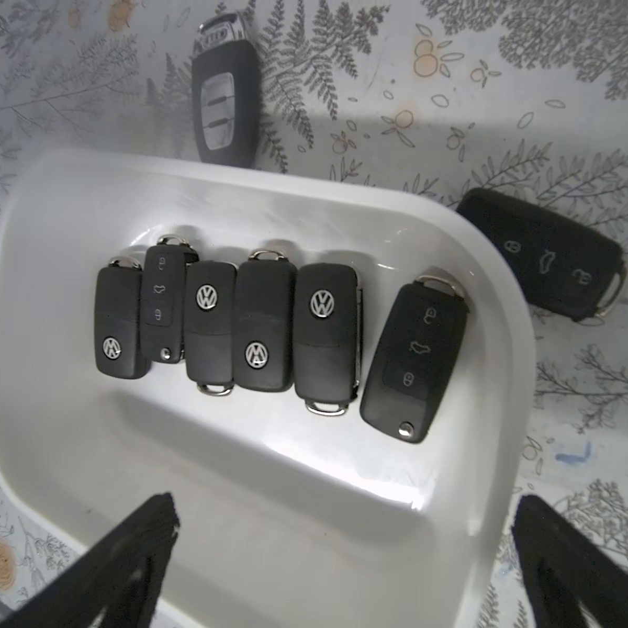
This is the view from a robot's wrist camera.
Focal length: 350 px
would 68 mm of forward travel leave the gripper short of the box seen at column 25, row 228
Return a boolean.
true

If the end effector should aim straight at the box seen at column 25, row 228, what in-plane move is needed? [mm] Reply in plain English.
The offset is 162 mm to the left and 44 mm up.

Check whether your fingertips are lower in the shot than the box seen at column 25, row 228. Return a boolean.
True.

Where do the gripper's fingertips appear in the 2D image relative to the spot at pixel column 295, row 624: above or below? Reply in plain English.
In the 2D image, the gripper's fingertips are above the spot at pixel column 295, row 624.

